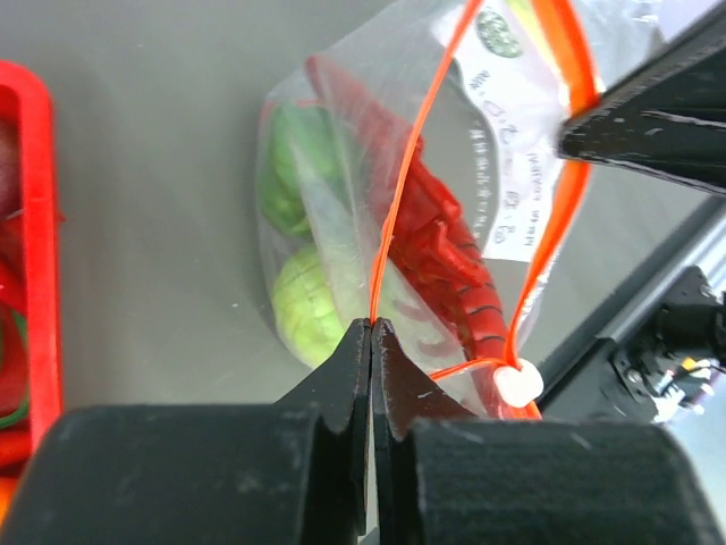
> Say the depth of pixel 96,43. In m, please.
~0.326 metres
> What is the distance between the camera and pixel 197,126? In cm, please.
~34.9 centimetres
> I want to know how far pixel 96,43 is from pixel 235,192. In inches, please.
~5.7 inches
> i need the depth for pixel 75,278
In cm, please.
~30.9 centimetres
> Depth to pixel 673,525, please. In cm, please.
~2.9 centimetres
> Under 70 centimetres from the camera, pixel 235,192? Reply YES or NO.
YES
